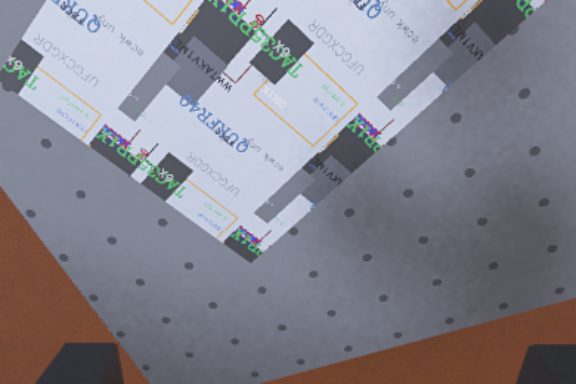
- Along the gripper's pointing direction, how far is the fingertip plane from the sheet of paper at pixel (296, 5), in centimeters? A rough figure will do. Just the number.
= 28
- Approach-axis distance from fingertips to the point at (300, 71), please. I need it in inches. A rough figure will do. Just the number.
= 11
